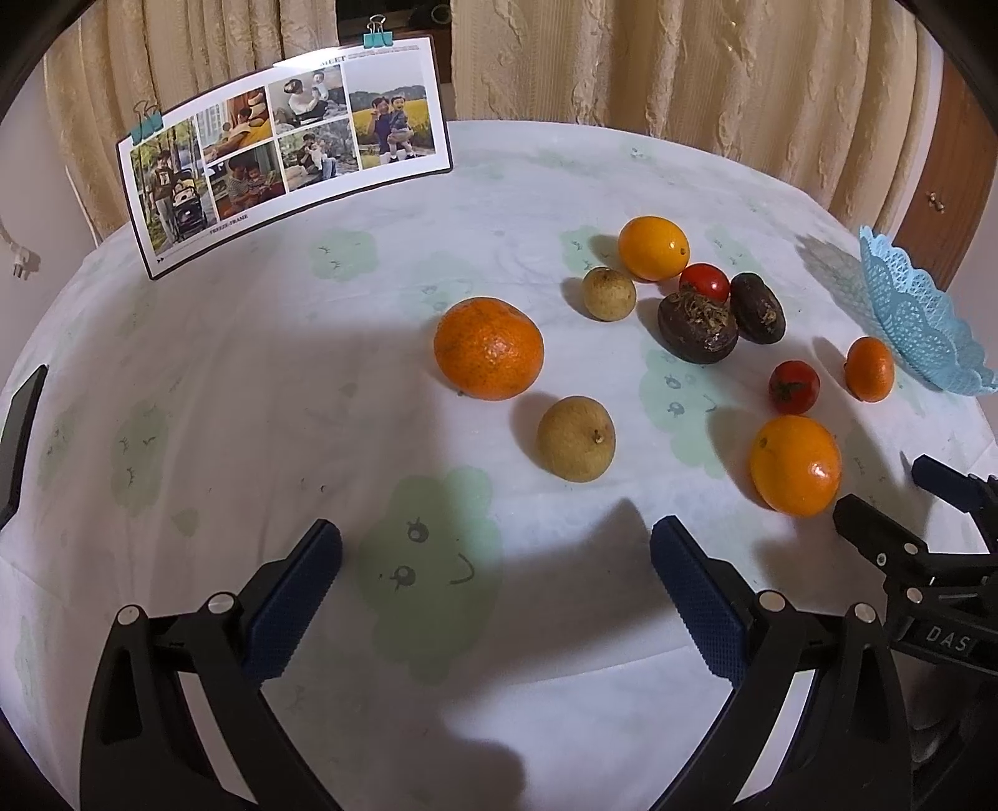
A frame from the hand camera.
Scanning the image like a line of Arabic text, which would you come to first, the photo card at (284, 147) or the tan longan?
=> the tan longan
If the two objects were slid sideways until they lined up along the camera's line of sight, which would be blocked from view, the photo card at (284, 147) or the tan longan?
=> the photo card
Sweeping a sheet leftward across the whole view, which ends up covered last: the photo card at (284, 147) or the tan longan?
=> the photo card
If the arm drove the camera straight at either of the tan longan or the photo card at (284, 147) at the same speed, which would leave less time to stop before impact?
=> the tan longan
